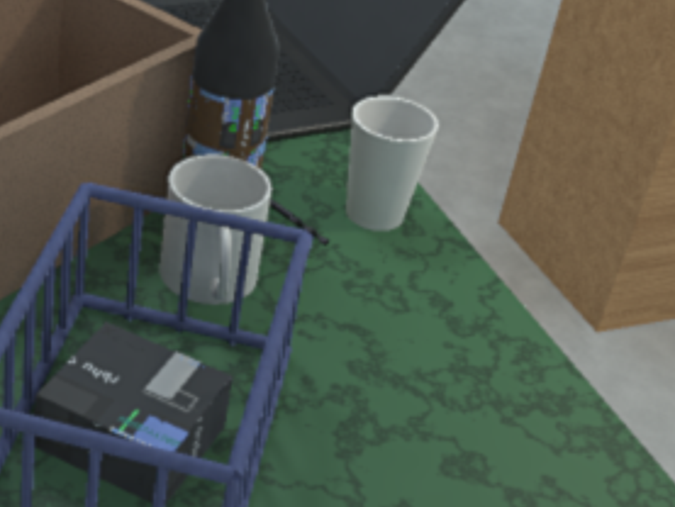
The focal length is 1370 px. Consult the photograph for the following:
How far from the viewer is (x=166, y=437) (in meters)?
1.001

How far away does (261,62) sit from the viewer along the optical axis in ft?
3.969

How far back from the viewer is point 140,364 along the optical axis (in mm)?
1060

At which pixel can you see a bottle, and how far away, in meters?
(235,59), 1.200 meters

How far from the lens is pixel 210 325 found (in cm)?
117.9

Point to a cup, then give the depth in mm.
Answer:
(386, 159), 1300 mm

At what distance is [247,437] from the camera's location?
90.9 centimetres

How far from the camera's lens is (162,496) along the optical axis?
2.963ft

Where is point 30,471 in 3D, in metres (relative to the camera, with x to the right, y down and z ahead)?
(-0.208, 0.149, 0.912)

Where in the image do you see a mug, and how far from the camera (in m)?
(213, 244), 1.185 m

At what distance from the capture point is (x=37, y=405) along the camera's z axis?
101.7 centimetres

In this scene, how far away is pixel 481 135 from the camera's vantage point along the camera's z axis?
2804 millimetres
